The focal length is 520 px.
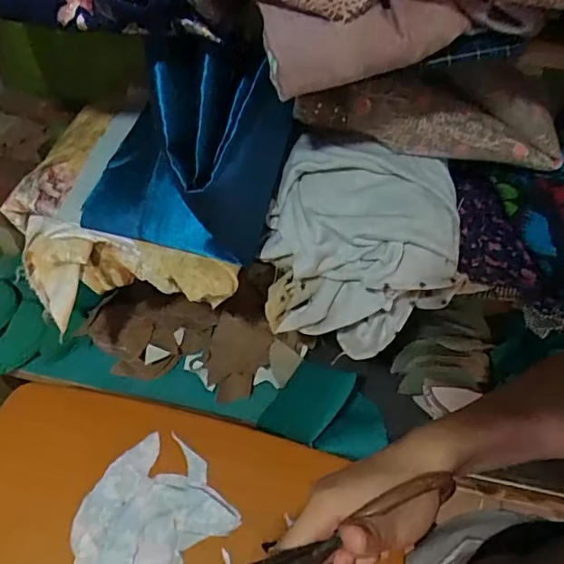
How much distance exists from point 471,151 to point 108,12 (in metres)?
0.33

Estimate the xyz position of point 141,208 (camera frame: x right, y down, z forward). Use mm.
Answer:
(-136, -72, 505)

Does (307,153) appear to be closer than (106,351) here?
Yes

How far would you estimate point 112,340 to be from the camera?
2.440ft

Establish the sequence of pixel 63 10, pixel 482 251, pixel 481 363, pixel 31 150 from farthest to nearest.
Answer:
pixel 31 150, pixel 481 363, pixel 482 251, pixel 63 10

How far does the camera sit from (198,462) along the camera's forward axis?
22.15 inches

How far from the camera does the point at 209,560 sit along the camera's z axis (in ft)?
1.65

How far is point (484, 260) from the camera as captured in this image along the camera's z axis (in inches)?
19.55

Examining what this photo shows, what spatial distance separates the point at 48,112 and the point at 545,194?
2.213 feet

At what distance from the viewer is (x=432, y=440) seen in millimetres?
334

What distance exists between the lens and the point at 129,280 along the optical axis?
1.904 ft

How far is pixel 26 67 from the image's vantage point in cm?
82.5

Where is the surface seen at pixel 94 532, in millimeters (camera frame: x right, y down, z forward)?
(-185, 248, 514)

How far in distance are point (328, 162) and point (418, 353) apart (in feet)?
1.08

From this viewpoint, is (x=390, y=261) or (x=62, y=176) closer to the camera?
(x=390, y=261)

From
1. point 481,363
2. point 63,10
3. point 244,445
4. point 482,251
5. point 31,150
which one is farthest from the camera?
point 31,150

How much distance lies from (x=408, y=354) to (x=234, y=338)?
258mm

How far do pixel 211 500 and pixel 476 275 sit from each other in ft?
1.15

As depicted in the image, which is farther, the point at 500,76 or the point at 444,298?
the point at 444,298

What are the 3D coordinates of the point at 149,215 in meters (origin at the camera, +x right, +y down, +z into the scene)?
(-0.129, -0.065, 0.506)

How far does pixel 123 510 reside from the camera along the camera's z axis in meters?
0.53

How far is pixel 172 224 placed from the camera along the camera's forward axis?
0.51 m

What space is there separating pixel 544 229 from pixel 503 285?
6.2 centimetres
